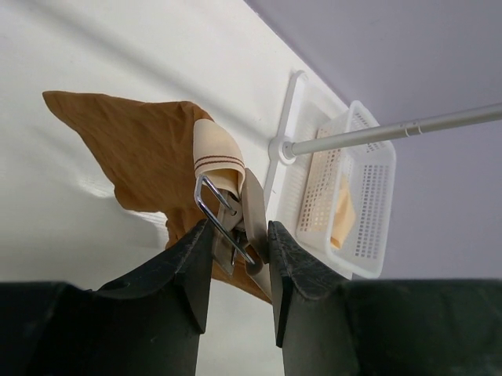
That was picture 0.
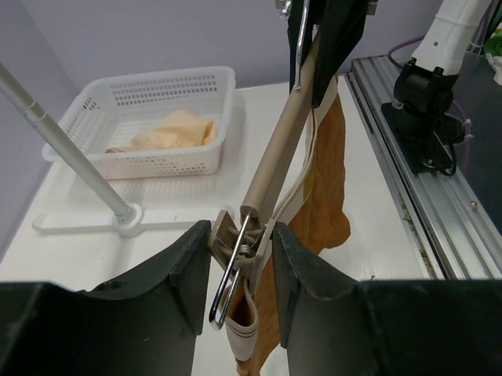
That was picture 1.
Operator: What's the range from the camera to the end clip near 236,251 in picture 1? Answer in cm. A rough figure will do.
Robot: 14 cm.
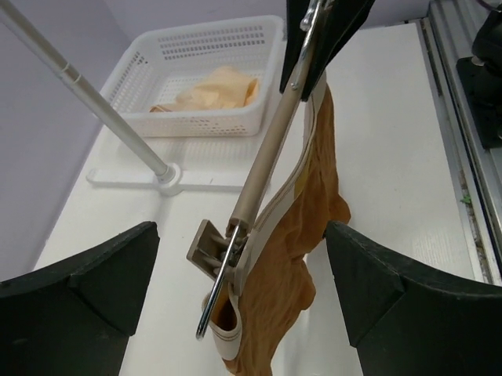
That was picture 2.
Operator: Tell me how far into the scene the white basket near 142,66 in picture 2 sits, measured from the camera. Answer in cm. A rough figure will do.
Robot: 70 cm.
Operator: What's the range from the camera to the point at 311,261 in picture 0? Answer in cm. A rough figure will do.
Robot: 9 cm.
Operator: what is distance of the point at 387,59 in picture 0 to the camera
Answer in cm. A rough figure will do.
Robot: 64 cm.
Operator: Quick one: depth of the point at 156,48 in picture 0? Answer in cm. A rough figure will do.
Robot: 43 cm.
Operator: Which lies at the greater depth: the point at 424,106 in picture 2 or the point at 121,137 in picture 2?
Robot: The point at 424,106 in picture 2.
